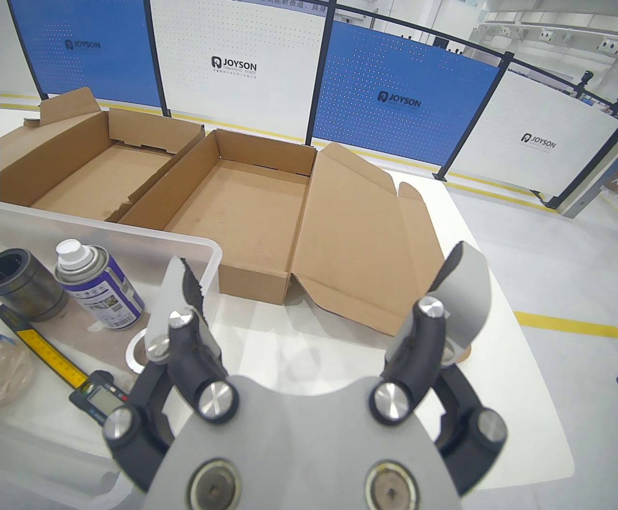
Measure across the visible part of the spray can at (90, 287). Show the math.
Real size: about 4.3 cm
Edge pixels: (76, 300), (117, 265)
Size in pixels = sqrt((117 - 76)^2 + (300 - 265)^2) = 54 px
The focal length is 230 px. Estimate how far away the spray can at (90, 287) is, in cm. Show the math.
Distance from the camera = focal length * real size / size in pixels = 230 * 4.3 / 54 = 18.3 cm
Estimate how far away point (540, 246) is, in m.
1.796
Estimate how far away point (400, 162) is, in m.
2.401
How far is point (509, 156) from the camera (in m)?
2.184
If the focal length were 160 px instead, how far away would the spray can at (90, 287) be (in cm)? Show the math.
Distance from the camera = focal length * real size / size in pixels = 160 * 4.3 / 54 = 12.7 cm
